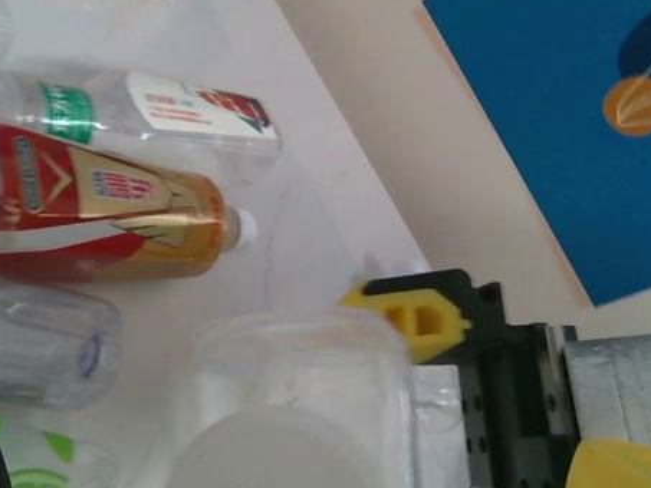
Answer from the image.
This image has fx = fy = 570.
Input: the camera and point (615, 43) more than 47 centimeters apart?
Output: Yes.
Input: the camera and point (492, 43) more than 100 centimeters apart?
Output: No.
Input: the camera and point (508, 424) more than 13 centimeters apart?
Output: Yes.
